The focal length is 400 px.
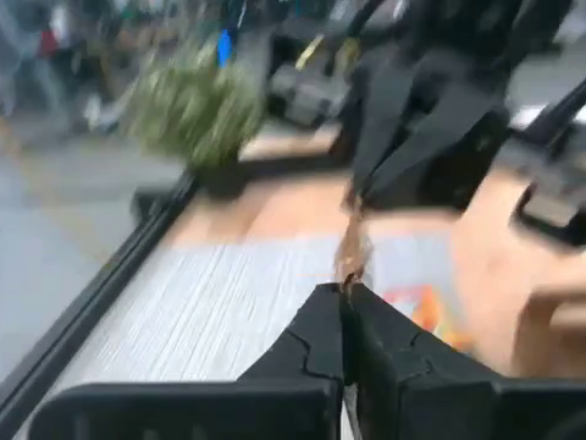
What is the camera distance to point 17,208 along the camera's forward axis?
306.8 centimetres

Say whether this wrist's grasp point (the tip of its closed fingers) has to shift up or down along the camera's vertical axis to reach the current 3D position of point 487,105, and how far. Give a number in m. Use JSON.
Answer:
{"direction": "up", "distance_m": 0.069}

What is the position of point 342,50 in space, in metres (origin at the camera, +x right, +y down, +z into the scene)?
(0.027, -0.093, 0.219)

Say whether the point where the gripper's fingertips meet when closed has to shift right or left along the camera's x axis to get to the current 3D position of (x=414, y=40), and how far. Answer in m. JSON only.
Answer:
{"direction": "right", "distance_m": 0.051}

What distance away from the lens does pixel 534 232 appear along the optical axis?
0.623 ft

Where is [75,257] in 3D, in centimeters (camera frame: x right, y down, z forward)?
(-125.9, 21.6, 228.5)

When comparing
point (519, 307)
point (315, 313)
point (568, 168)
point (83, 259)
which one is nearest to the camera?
point (315, 313)

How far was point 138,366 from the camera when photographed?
355 mm

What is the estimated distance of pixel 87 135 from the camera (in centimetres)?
409.4

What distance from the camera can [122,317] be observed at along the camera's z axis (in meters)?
0.418

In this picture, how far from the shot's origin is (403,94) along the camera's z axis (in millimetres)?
175

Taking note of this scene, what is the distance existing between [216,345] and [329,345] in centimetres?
31.5

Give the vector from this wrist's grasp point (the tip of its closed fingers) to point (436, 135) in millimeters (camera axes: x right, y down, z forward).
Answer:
(48, -55, 53)

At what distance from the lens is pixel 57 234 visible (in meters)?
2.581

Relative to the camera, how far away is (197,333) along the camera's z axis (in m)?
0.378

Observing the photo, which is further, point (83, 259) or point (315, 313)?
point (83, 259)

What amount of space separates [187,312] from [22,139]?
459.2cm

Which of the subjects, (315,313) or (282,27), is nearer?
(315,313)

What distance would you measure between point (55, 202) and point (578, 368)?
11.239 feet

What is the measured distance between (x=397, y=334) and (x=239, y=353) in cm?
29.8

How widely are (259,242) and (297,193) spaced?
120 mm

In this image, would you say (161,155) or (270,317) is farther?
(161,155)

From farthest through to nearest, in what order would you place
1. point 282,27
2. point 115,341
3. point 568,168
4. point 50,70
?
point 50,70 > point 115,341 > point 282,27 > point 568,168

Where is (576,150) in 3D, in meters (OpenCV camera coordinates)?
(0.130, -0.032, 0.178)

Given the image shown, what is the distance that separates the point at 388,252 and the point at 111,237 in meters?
2.318

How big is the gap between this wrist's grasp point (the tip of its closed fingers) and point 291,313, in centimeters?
27.7

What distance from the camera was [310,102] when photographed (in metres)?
0.217
